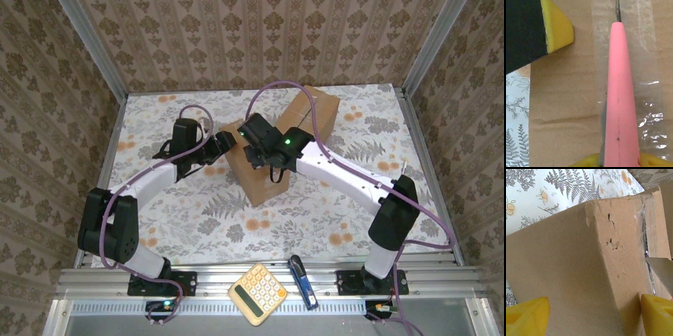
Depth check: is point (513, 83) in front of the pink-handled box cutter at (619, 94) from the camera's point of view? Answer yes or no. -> no
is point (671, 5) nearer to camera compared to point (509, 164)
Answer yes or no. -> yes
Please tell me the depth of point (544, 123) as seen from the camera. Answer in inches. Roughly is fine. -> Judging by eye, point (544, 123) is 5 inches from the camera.
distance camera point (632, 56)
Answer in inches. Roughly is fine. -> The depth of point (632, 56) is 6 inches.
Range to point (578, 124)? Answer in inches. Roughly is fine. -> Point (578, 124) has a depth from the camera of 5 inches.
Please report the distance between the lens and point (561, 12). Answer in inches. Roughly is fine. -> The distance from the camera to point (561, 12) is 5 inches.
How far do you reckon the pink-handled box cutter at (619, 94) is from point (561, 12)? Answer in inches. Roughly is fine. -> The distance from the pink-handled box cutter at (619, 94) to point (561, 12) is 3 inches.
